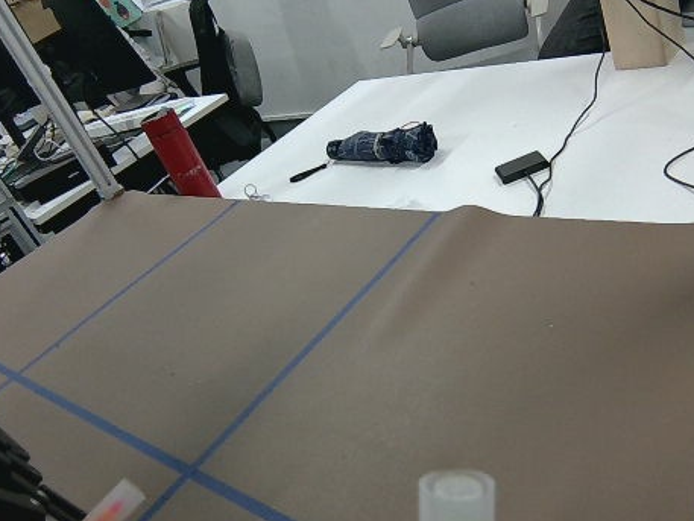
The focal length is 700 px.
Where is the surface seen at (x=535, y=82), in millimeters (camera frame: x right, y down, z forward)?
(360, -340, 1316)

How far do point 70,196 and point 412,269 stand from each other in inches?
55.75

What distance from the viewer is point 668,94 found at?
1.063 metres

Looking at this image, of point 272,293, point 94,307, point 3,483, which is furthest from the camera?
point 94,307

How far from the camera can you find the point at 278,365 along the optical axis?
0.696 meters

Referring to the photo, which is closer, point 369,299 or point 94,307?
point 369,299

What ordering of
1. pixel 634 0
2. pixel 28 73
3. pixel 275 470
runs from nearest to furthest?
pixel 275 470 → pixel 634 0 → pixel 28 73

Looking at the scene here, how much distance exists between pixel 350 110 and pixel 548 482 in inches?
49.33

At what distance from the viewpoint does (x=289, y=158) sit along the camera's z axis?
4.885 feet

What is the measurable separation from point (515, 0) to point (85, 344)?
6.729 ft

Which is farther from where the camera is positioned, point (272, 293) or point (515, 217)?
point (272, 293)

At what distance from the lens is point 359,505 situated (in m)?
0.509

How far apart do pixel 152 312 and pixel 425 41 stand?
6.506 feet

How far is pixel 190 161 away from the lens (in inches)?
50.57

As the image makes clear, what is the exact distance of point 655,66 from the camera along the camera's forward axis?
3.835 feet

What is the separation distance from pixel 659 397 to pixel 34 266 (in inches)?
41.78

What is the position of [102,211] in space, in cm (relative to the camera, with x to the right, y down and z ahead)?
(-45.3, -9.1, 133.6)

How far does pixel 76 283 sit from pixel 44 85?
395 mm

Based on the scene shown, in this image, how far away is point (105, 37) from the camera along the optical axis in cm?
197.5

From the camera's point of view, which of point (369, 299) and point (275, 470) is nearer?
point (275, 470)

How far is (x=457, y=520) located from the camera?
14.7cm

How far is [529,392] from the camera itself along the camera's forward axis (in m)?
0.529

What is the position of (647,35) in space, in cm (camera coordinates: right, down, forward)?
(50.7, -38.0, 114.6)
